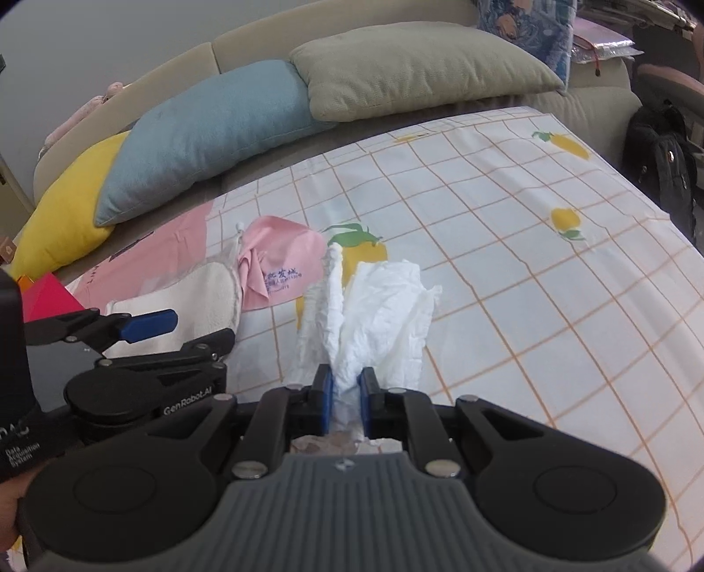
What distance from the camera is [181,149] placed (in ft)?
1.366

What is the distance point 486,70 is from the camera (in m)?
0.387

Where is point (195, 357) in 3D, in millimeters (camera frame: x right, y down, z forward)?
(-79, 32, 159)

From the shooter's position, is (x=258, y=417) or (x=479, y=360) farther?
(x=479, y=360)

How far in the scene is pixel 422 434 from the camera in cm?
6.9

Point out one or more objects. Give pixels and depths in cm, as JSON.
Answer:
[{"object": "crumpled white cloth", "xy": [374, 317], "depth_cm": 15.0}, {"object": "sheet", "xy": [529, 264], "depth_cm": 22.3}, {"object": "pink cloth", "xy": [282, 259], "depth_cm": 29.2}, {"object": "mitt", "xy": [211, 300], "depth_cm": 25.2}]

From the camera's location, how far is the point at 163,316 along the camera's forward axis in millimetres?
222

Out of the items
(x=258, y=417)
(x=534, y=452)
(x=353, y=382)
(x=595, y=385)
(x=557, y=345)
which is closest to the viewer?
(x=534, y=452)

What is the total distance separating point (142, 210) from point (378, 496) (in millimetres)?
561

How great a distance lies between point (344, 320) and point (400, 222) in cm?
16.6

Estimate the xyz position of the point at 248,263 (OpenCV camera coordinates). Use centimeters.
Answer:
(-8.8, -2.9, 28.6)

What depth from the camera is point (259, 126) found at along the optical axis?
1.405 ft

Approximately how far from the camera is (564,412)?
152mm

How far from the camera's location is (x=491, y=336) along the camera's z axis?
197 mm

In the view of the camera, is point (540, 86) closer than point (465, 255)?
No

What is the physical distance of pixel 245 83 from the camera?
46.8 cm

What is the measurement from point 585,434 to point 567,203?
0.214m

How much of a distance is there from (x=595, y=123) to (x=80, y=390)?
0.851m
